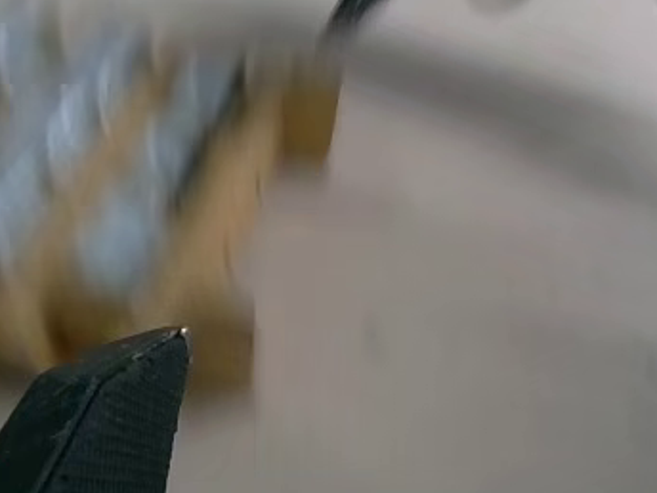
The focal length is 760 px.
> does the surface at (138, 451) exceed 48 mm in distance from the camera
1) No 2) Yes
2
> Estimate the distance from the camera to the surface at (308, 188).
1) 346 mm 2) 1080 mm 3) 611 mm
1
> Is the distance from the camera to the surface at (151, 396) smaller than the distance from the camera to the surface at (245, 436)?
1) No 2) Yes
2
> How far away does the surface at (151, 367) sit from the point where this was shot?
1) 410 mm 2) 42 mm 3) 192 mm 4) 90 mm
4
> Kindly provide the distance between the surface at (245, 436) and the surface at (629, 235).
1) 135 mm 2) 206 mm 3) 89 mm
2
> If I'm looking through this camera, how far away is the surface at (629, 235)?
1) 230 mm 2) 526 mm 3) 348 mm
3
